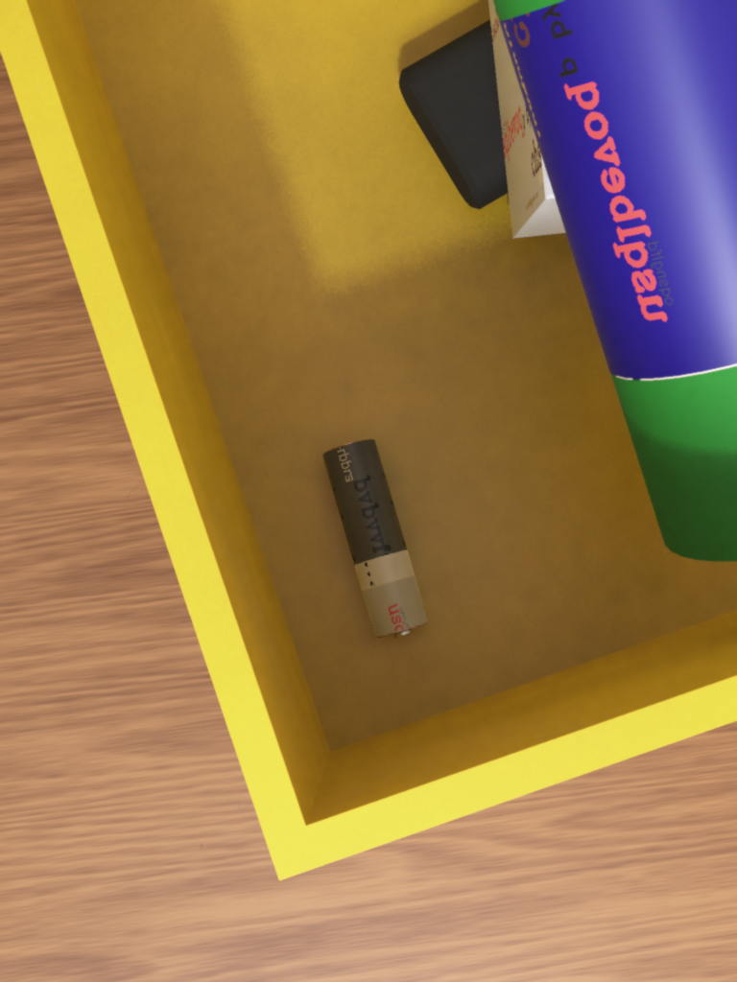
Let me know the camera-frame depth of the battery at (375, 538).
Somewhere near 16.9 inches.
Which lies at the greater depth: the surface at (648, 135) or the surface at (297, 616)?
Probably the surface at (297, 616).
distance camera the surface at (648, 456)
The depth is 13.7 inches.
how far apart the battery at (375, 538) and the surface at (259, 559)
Best guess: 1.3 inches.
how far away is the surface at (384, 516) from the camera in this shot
That's 17.0 inches.
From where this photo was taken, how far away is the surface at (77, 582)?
Close to 17.6 inches.
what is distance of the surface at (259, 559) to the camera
Its depth is about 16.4 inches.
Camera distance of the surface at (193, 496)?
Its depth is about 10.9 inches.
